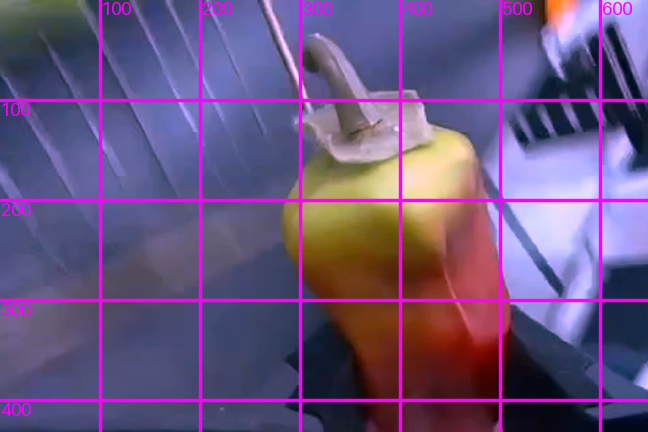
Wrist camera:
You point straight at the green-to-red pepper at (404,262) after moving 7 millimeters to the left and 29 millimeters up.
